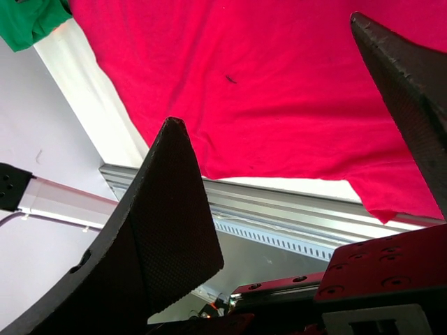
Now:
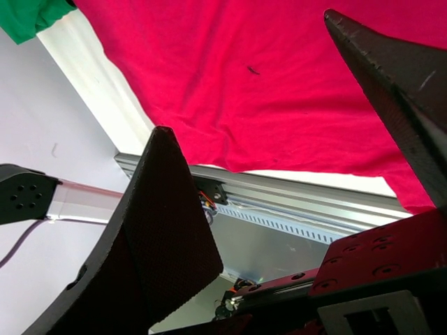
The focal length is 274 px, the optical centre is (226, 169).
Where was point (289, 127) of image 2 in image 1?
[264, 133]
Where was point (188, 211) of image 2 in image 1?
on the gripper
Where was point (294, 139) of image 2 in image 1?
[268, 145]
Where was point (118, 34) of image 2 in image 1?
[108, 45]
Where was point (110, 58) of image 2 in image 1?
[101, 68]
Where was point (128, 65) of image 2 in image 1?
[116, 74]
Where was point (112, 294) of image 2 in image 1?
on the gripper
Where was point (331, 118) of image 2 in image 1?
[301, 126]
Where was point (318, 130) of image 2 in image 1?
[290, 137]
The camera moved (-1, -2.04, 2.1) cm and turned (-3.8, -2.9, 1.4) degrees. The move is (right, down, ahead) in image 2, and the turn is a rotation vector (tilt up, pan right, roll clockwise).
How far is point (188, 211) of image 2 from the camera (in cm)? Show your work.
Same point in image 1: it moves with the camera, so can't triangulate
Depth ≈ 9.8 cm
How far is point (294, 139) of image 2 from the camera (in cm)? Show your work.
Same point in image 1: (268, 145)
Lens distortion: small
Corrected for the turn = (268, 145) rotated by (3.8, 2.9, -1.4) degrees = (282, 125)
Shift in y = 125 − 139 = -14 px
Pixels from centre = 125 − 169 = -44 px
Depth = (focal length × move down − pixels from centre × move ahead) / shift = (274 × (-2.04) − (-44) × 2.1) / (-14) = (-558.96 − (-92.4)) / (-14) = -466.56 / (-14) = 33.3 cm
